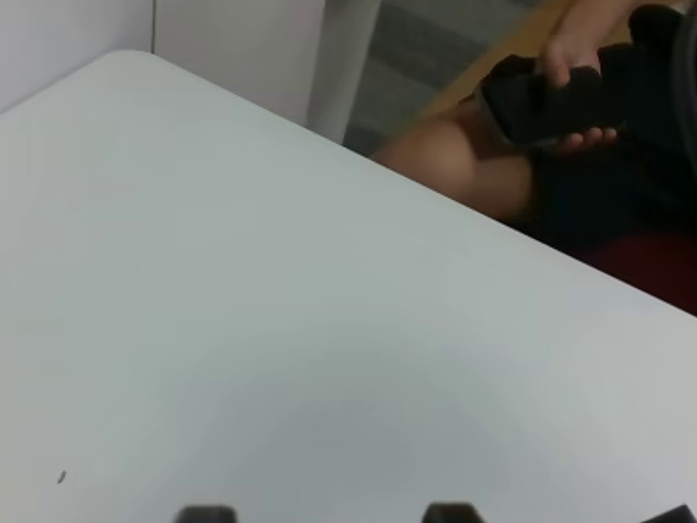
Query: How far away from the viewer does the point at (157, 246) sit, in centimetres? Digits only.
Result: 50.2
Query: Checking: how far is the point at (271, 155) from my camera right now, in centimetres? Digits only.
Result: 57.8
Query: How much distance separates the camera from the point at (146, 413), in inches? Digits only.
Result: 16.7
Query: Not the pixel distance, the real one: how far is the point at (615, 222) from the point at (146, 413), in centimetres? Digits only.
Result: 45.6
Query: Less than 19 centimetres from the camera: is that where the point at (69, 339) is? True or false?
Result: false
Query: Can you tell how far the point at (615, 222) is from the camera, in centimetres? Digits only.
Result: 78.0
